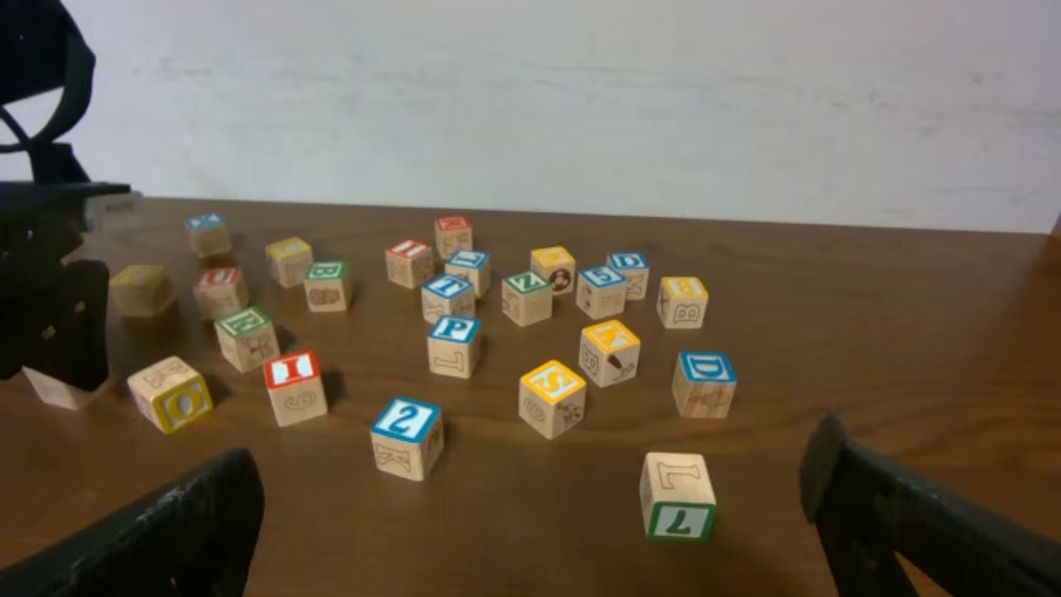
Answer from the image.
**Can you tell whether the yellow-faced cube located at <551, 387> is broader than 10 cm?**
no

